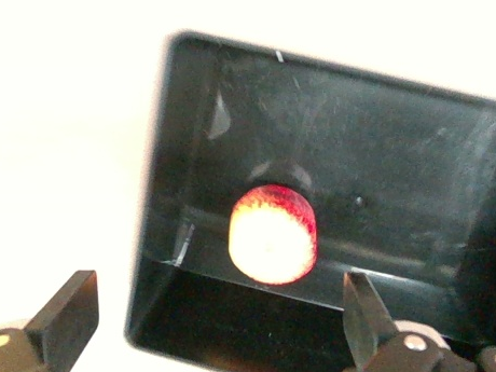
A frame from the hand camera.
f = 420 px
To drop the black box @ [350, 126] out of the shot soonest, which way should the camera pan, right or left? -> left
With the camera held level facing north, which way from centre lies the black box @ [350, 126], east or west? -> east
